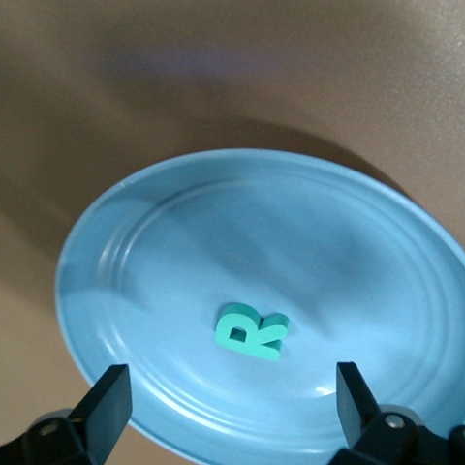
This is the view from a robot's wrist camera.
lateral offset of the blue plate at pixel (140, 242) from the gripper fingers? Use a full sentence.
Lining my fingers up with the blue plate at pixel (140, 242) takes a sideways move of 4.3 cm to the left.
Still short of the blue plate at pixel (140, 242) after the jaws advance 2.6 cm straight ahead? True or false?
False
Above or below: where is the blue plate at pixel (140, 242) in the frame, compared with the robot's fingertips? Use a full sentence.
The blue plate at pixel (140, 242) appears above the robot's fingertips in the frame.
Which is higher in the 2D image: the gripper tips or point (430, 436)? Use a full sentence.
The gripper tips are higher in the 2D image.
